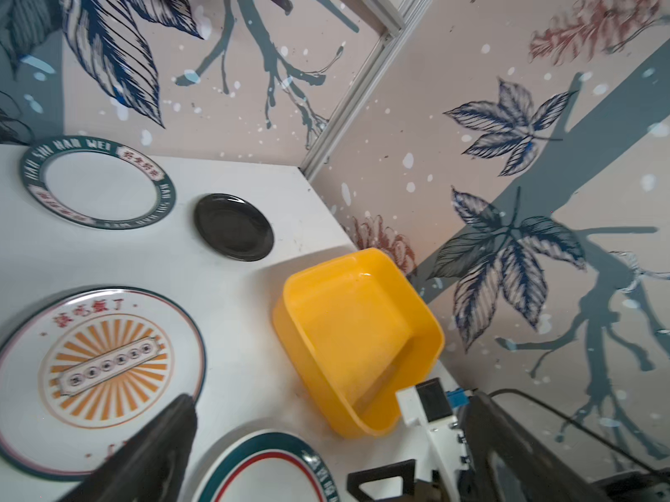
> Is pixel (x=417, y=375) at less than 110 cm from the camera?
yes
> how far away is the black plate at (x=234, y=227) from the sunburst plate at (x=95, y=373)
Answer in cm. Number only.
29.4
> Is the black plate at (x=234, y=227) nearer the camera than the lettered-rim plate at (x=97, y=182), or is it the reverse?
lettered-rim plate
> distance from camera to the sunburst plate at (x=95, y=373)? Answer in cm. Number only.
28.8
> whats closer to the camera pixel (x=299, y=108) or pixel (x=112, y=21)
pixel (x=112, y=21)
> Let me know whether pixel (x=381, y=165) is farther from the camera than 100 cm.
no
> how far away is pixel (x=505, y=329) from the camera in this shot
Answer in cm. Number only.
64.7
